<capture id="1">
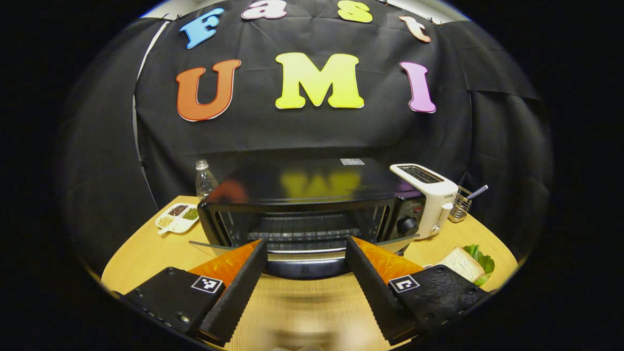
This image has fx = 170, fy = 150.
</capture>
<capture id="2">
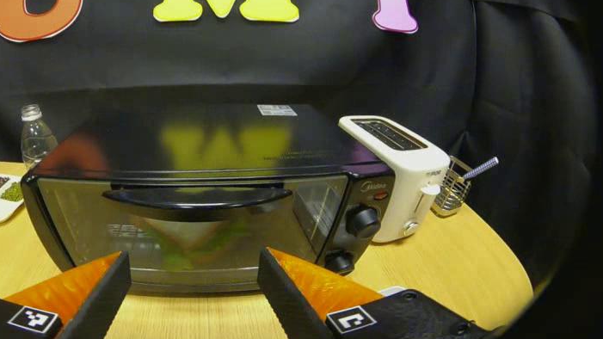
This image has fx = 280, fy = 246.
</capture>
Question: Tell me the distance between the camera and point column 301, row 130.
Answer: 11.1 inches.

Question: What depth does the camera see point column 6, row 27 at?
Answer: 9.7 inches.

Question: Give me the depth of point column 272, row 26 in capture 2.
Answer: 20.0 inches.

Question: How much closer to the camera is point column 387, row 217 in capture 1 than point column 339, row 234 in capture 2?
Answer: 1.7 inches.

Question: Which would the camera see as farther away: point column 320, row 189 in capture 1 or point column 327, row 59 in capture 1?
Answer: Point column 327, row 59 in capture 1.

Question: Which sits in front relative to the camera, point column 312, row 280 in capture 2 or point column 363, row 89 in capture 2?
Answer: Point column 312, row 280 in capture 2.

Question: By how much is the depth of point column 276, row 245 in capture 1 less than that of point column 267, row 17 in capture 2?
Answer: 8.2 inches.

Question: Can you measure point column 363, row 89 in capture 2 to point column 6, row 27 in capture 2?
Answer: 34.9 inches.

